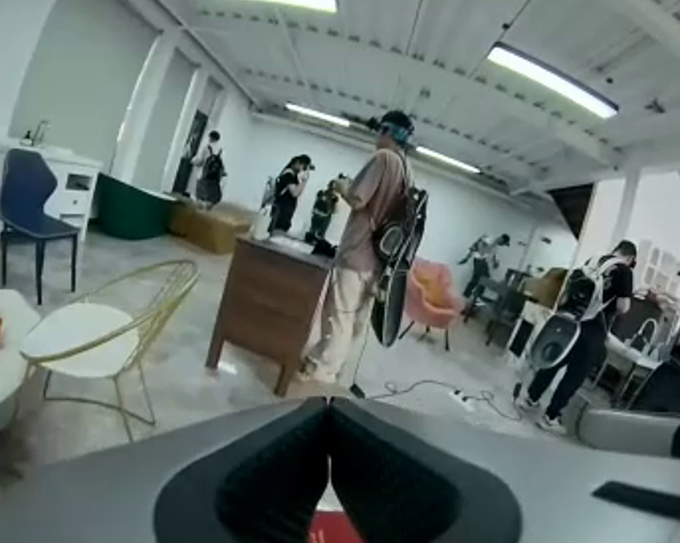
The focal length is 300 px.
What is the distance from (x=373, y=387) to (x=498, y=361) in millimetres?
2020

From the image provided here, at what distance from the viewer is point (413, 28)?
2136 millimetres

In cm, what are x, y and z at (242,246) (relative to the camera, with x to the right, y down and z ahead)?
(-44.5, -11.1, 132.1)

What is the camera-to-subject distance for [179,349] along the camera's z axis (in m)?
1.489

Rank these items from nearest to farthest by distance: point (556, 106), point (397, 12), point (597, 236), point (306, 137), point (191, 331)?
point (191, 331) < point (397, 12) < point (556, 106) < point (597, 236) < point (306, 137)

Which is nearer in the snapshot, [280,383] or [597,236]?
[280,383]

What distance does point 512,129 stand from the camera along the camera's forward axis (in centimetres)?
324.8

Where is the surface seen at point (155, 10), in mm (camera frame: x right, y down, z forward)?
(-2031, -2885, 2256)

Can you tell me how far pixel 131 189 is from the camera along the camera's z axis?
250.8 cm

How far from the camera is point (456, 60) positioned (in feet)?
7.869

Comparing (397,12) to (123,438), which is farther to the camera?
(397,12)

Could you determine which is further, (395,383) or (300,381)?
(395,383)

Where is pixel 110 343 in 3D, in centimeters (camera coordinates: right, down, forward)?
(-61.9, 20.8, 67.8)

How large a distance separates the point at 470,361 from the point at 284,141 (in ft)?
13.093

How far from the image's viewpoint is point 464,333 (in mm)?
3815

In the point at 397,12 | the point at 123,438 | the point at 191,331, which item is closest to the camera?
the point at 123,438

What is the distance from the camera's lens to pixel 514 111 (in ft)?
8.759

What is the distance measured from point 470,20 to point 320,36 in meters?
1.617

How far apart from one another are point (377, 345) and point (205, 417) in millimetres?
1694

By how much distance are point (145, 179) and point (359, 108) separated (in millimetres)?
3256

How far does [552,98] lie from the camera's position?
7.615ft

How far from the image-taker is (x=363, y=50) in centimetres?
265.7

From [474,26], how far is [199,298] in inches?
122.34
